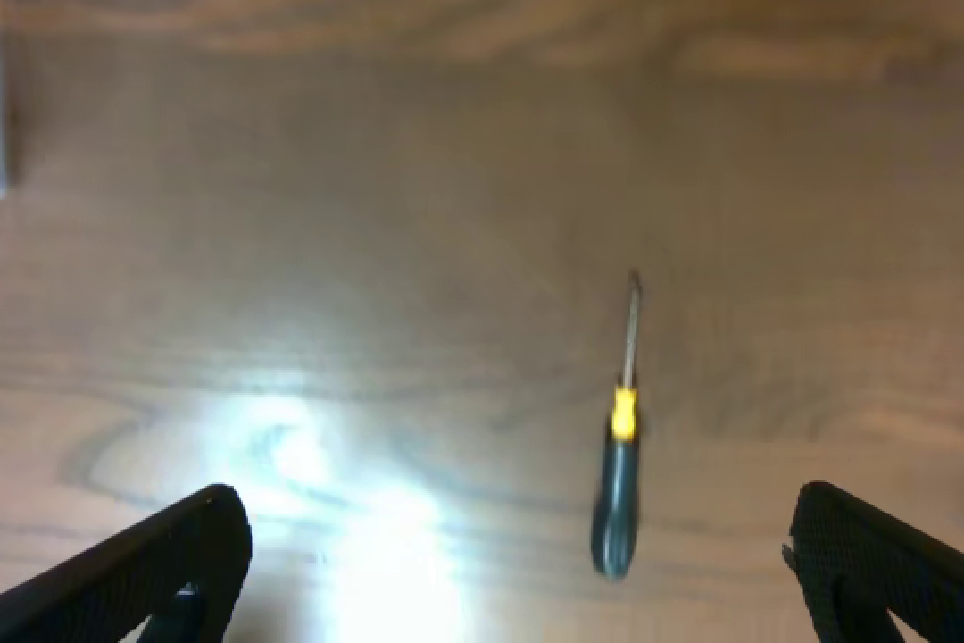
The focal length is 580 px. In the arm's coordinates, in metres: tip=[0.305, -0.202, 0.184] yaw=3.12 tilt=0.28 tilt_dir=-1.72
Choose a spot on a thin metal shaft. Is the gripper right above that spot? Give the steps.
Thin metal shaft: pixel (634, 279)
Where the gripper would land: (496, 331)
Error right in the picture ≈ 0.067 m
Error up in the picture ≈ 0.026 m
Picture right, in the arm's axes = (cos(yaw), sin(yaw)) = (cos(3.12), sin(3.12)) = (-1.000, 0.022)
Picture up, in the arm's axes = (-sin(yaw), cos(yaw)) = (-0.022, -1.000)
Move = error right × picture right + error up × picture up = 0.067 × (-1.000, 0.022) + 0.026 × (-0.022, -1.000) = (-0.068, -0.025) m
Target = tip + move = (0.305, -0.202) + (-0.068, -0.025) = (0.237, -0.227) m
Distance to move = √((-0.068)² + (-0.025)²) = 0.072 m
Lined up (within 0.02 m)? 0.072 ≥ 0.02, so no
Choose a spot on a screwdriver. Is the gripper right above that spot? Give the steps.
Screwdriver: pixel (614, 515)
Where the gripper would land: (496, 331)
Error right in the picture ≈ 0.059 m
Error up in the picture ≈ -0.090 m
Picture right, in the arm's axes = (cos(yaw), sin(yaw)) = (cos(3.12), sin(3.12)) = (-1.000, 0.022)
Picture up, in the arm's axes = (-sin(yaw), cos(yaw)) = (-0.022, -1.000)
Move = error right × picture right + error up × picture up = 0.059 × (-1.000, 0.022) + (-0.090) × (-0.022, -1.000) = (-0.057, 0.091) m
Target = tip + move = (0.305, -0.202) + (-0.057, 0.091) = (0.248, -0.111) m
Distance to move = √((-0.057)² + 0.091²) = 0.107 m
Lined up (within 0.02 m)? 0.107 ≥ 0.02, so no
